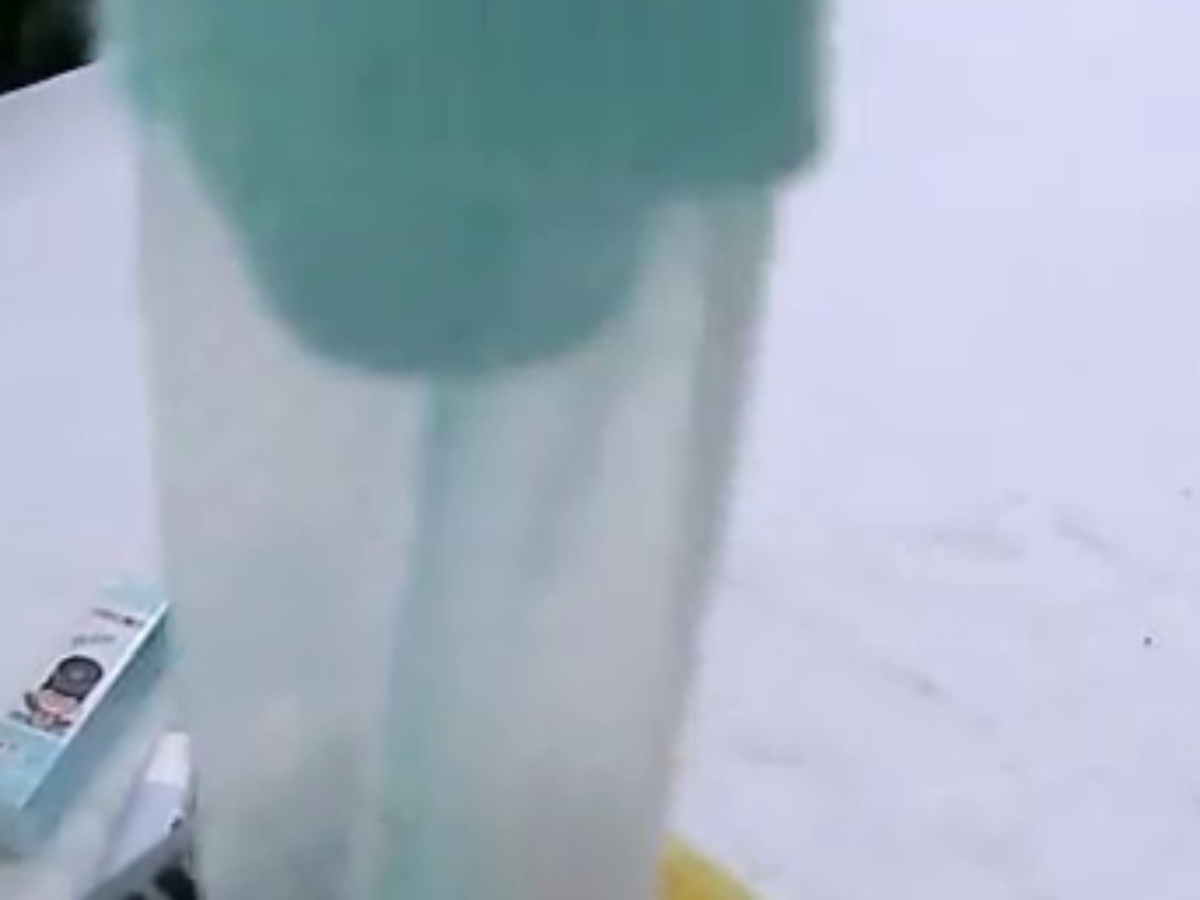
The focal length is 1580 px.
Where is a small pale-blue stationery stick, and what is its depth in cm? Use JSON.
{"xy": [71, 716], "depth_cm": 28.9}
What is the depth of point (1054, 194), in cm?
43.9
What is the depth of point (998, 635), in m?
0.322
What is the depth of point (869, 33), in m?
0.509
